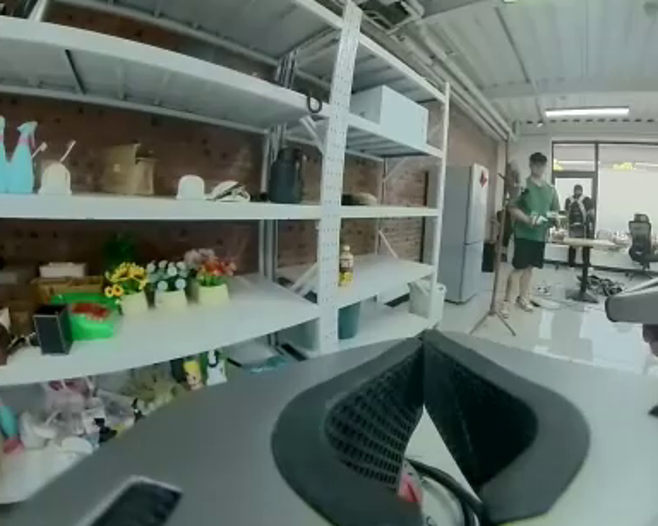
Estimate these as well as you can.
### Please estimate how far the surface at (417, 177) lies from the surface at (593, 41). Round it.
8 feet

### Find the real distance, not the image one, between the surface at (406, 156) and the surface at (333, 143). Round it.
3 feet

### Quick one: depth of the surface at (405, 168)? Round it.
8 feet

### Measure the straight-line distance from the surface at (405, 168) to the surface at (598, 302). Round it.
9 feet

